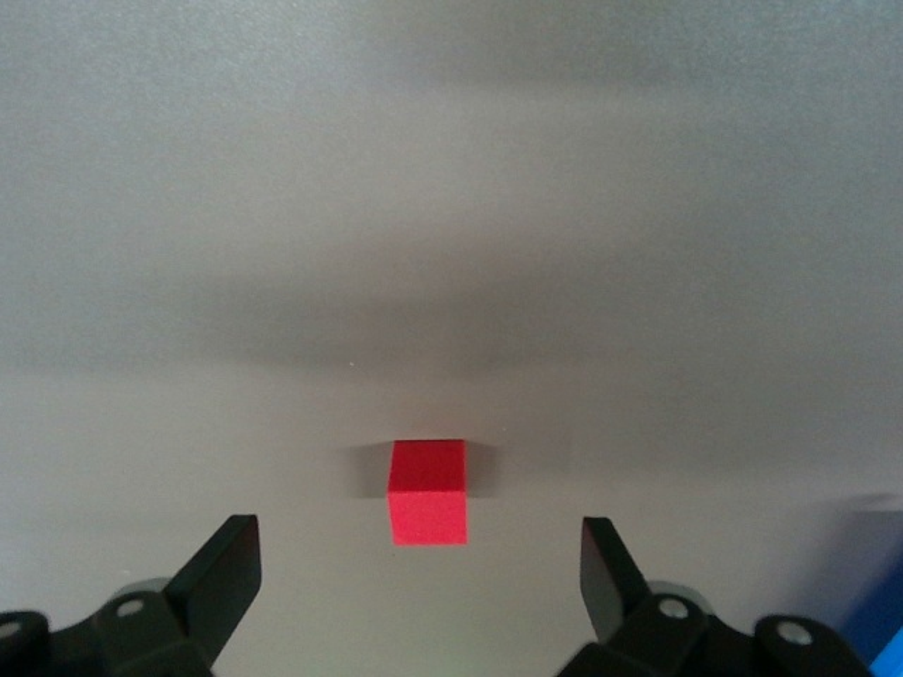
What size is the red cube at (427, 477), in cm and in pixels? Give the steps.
Real size ≈ 4.7 cm
Edges: (427, 440), (427, 545)
Size in pixels = 545 - 440 = 105 px
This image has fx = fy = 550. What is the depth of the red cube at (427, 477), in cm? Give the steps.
Depth = focal length · real size / size in pixels = 550 · 4.7 / 105 = 24.6 cm
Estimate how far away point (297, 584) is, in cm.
31.7
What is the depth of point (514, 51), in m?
0.176
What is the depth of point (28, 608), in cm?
33.0
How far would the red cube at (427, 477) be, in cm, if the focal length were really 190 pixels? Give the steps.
Depth = focal length · real size / size in pixels = 190 · 4.7 / 105 = 8.5 cm
